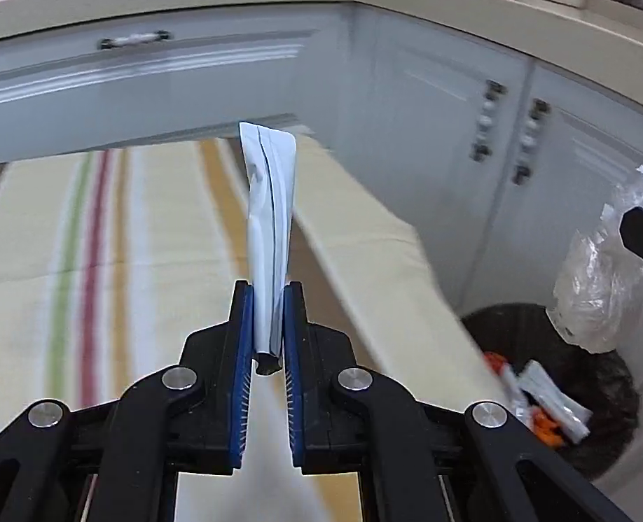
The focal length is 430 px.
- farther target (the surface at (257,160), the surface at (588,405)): The surface at (588,405)
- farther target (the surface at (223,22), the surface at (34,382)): The surface at (223,22)
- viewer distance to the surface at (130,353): 23.3 cm
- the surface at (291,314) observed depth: 11.0 cm
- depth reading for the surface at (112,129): 62.9 cm
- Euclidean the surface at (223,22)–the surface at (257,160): 59.1 cm
